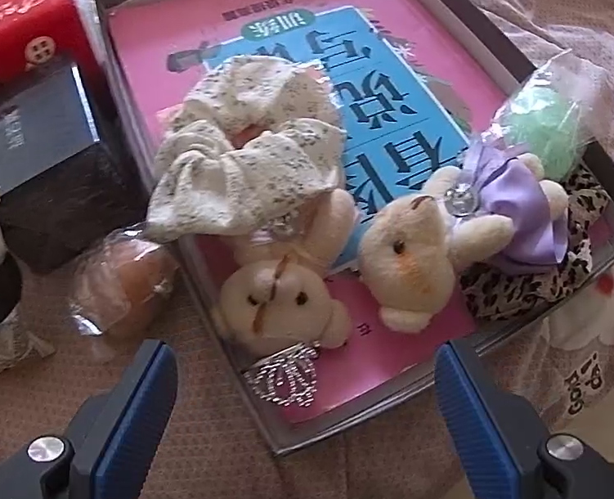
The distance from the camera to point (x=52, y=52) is 0.227 metres.
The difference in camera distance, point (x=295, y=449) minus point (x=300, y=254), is -0.035 metres.
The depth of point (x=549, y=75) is 0.240 metres.
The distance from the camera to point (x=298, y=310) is 0.199 metres.
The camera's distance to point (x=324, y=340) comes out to 0.210 metres.
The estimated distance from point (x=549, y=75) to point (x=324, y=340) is 0.185 metres.
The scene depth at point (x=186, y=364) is 0.223 metres.
